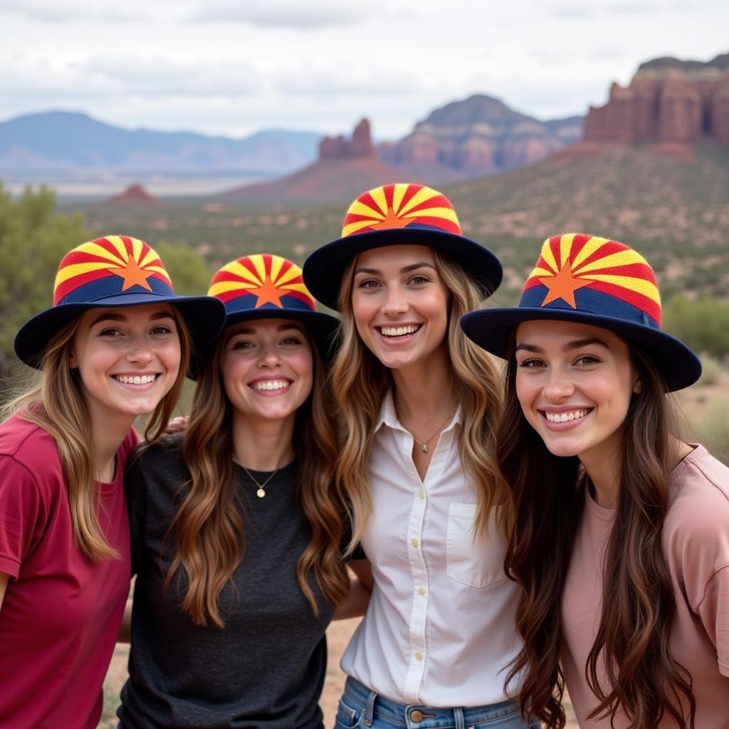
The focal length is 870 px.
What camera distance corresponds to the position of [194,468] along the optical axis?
10.8ft

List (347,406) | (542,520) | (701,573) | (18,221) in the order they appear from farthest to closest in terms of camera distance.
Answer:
1. (18,221)
2. (347,406)
3. (542,520)
4. (701,573)

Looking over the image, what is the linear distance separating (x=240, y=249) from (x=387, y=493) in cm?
3890

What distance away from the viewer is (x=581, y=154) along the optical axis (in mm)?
71250

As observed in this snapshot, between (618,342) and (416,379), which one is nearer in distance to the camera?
(618,342)

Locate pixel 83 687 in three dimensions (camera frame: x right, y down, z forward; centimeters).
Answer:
(-93, 107, 287)

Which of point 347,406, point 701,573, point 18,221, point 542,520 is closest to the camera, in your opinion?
point 701,573

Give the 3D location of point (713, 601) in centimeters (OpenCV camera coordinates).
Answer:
(93, 64, 231)

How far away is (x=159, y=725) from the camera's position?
3096 millimetres

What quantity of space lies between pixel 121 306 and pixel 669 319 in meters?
17.2

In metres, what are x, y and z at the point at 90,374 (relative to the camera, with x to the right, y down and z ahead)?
(-0.92, 0.03, 2.91)

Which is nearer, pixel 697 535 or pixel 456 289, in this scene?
pixel 697 535

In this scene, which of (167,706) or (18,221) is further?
(18,221)

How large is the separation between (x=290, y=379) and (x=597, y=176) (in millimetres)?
60951

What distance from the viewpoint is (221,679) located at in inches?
122

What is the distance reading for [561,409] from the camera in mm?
2619

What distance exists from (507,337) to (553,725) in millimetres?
1424

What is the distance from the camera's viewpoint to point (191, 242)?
44.3 meters

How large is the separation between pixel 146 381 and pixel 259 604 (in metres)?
0.90

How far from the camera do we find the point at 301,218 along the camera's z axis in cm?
5684

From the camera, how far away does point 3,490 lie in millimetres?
2488

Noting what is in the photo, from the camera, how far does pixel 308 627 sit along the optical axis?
127 inches

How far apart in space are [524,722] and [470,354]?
53.1 inches
